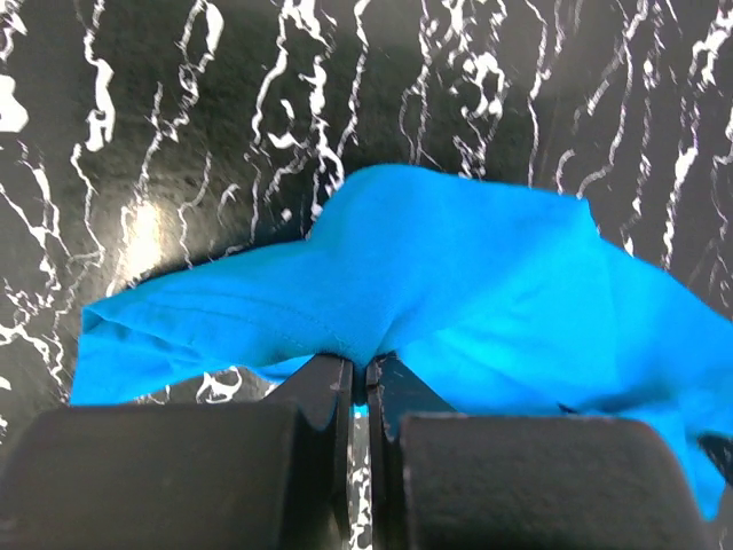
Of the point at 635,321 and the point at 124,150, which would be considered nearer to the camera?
the point at 124,150

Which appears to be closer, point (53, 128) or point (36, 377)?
point (53, 128)

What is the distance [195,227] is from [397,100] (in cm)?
15.9

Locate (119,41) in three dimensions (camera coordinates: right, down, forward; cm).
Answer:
(-14.7, -14.0, 26.1)

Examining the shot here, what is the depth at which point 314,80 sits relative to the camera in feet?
0.946

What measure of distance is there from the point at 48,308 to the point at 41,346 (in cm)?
2.5

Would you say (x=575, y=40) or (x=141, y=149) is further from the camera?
(x=575, y=40)

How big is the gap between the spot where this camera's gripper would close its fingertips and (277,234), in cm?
16.9

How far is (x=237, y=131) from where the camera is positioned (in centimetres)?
28.4

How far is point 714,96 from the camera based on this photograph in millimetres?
356

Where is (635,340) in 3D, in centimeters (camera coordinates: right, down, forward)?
(21.4, 4.9, 35.6)

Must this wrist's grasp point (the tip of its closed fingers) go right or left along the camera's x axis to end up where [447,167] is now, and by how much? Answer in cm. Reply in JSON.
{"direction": "right", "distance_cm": 5.8}

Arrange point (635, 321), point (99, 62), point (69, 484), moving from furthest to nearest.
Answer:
point (635, 321), point (99, 62), point (69, 484)

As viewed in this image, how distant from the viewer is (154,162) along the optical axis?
276 mm

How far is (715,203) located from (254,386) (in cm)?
40.4

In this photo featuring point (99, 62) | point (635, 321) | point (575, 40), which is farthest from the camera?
point (635, 321)

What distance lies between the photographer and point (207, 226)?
29.0 cm

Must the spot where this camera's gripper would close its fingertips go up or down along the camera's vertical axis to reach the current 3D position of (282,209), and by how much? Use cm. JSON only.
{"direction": "up", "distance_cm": 6.6}

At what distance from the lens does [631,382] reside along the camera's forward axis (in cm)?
35.9

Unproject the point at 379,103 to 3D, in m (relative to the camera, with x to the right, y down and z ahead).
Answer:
(0.008, -0.118, 0.300)

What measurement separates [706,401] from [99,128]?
50.1 centimetres

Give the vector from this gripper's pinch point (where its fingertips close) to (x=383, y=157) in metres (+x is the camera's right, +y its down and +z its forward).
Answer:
(0.012, -0.103, 0.157)

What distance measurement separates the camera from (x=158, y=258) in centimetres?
28.7

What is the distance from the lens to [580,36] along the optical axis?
322 mm

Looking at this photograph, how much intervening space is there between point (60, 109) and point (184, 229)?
9.7 centimetres

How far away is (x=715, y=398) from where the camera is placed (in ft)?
1.236

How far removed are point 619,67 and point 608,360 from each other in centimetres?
22.3
